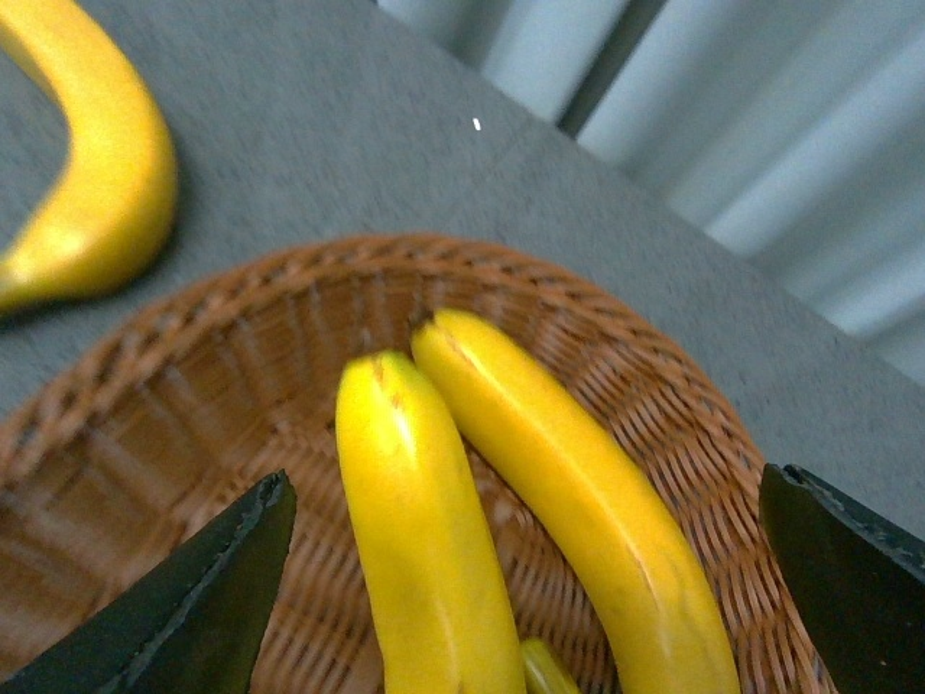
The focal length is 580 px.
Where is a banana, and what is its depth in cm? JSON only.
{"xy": [638, 567], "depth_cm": 20.4}
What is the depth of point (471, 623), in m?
0.157
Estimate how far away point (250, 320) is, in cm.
18.8
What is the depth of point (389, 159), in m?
0.334
